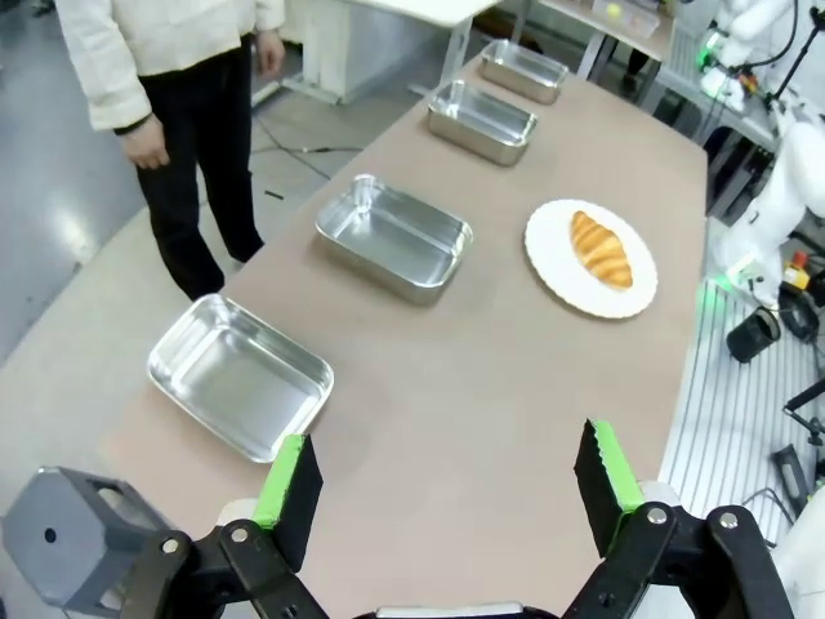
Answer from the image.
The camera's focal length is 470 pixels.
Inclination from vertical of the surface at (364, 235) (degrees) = 86
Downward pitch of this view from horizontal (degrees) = 57
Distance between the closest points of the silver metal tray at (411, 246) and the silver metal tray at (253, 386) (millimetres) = 127
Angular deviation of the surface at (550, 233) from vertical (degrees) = 82
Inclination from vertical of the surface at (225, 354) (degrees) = 85
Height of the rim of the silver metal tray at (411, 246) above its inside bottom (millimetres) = 47
